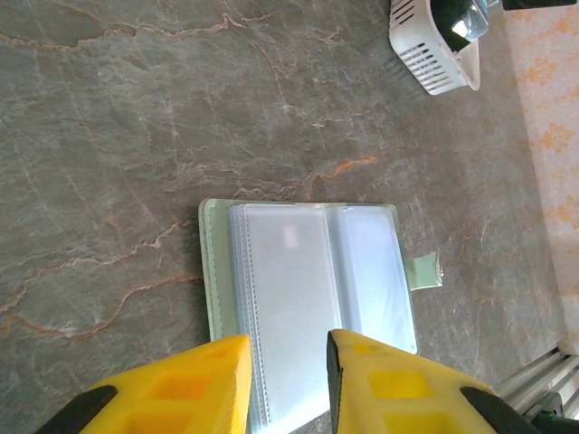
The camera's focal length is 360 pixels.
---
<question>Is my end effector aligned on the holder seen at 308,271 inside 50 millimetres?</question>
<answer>yes</answer>
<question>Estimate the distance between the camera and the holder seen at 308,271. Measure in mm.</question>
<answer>170 millimetres</answer>
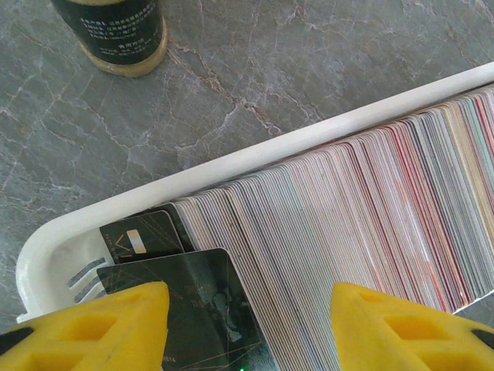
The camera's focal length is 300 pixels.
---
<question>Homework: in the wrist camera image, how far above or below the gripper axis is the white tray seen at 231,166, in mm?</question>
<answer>26 millimetres up</answer>
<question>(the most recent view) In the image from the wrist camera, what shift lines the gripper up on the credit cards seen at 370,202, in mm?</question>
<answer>46 millimetres to the right and 15 millimetres up</answer>
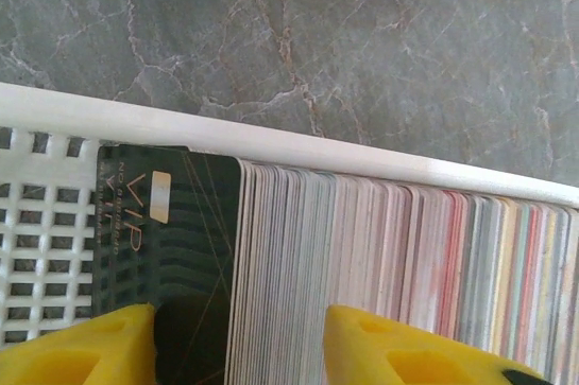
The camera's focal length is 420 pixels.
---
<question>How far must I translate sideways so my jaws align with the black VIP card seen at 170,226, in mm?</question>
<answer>17 millimetres to the left</answer>
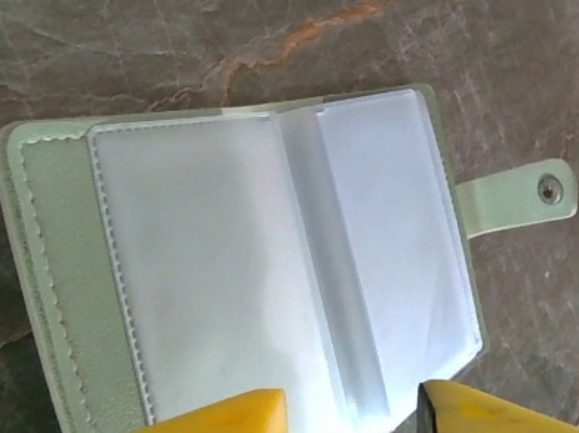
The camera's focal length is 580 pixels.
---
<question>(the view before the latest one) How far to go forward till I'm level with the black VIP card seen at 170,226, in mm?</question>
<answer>11 millimetres</answer>
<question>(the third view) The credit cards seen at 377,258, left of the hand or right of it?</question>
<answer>right</answer>
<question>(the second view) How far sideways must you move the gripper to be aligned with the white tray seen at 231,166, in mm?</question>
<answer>8 millimetres to the left</answer>
